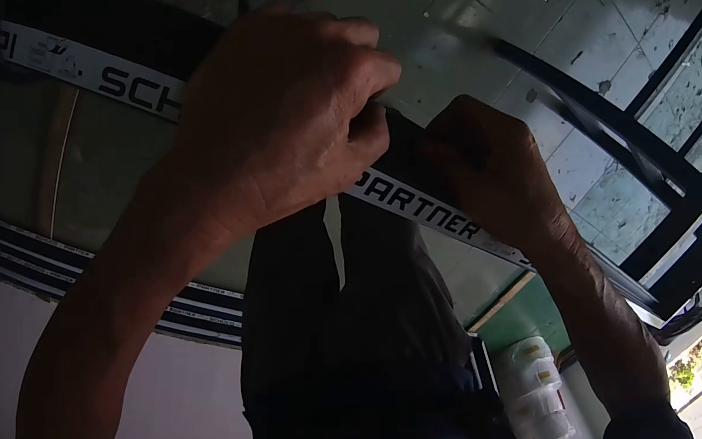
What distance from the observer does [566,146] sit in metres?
1.293

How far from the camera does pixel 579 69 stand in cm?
107.4

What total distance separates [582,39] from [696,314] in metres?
4.948

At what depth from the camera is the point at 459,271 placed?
1.967 metres

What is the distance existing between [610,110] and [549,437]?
7.385ft

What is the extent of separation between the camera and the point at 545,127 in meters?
1.220

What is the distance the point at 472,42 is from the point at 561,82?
0.314 m

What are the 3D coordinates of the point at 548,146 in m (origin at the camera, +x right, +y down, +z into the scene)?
(0.788, -0.306, 1.278)

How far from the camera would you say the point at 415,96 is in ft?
3.525

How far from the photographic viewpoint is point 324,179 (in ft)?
0.518

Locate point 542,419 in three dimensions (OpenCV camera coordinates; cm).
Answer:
(124.0, 133.6, 187.0)

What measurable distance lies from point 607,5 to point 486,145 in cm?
129.3

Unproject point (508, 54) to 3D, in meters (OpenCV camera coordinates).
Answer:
(0.493, -0.545, 0.995)

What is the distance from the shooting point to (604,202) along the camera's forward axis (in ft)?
5.172

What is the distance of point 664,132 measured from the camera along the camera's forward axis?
1.318 meters

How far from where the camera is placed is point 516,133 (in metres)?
0.213

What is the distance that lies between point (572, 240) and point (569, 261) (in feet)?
0.048
